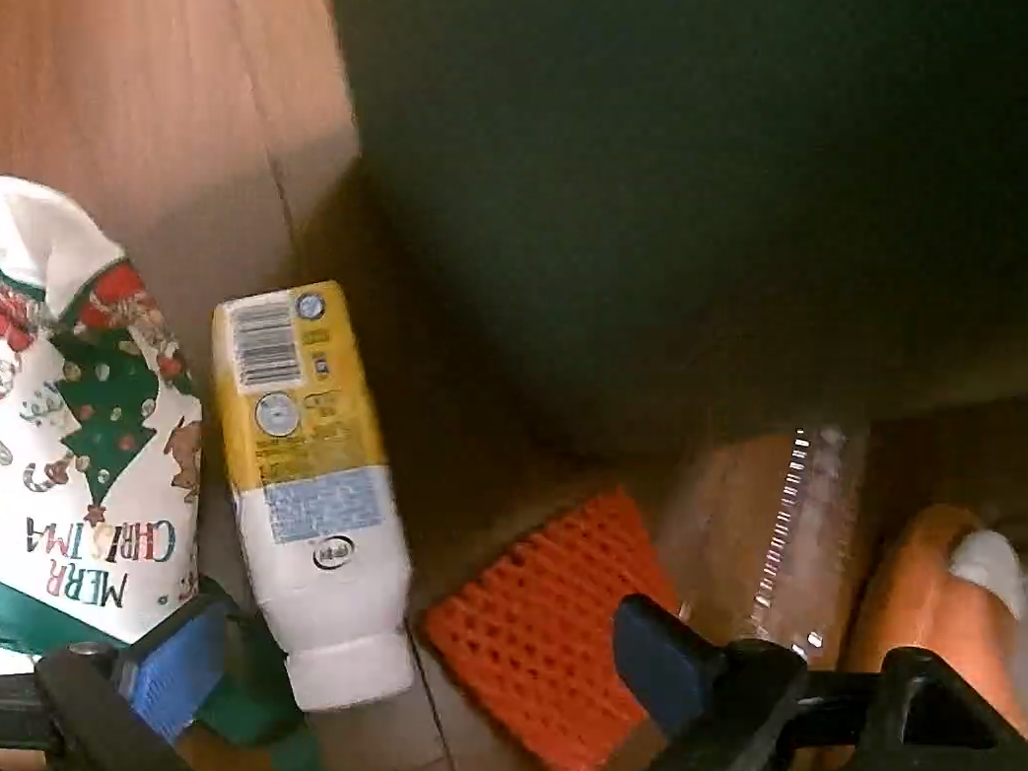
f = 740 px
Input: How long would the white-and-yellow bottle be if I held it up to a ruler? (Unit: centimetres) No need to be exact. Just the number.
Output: 13
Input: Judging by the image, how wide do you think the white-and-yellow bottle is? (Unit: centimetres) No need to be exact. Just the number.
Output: 5
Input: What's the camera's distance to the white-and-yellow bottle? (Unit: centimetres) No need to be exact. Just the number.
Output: 22
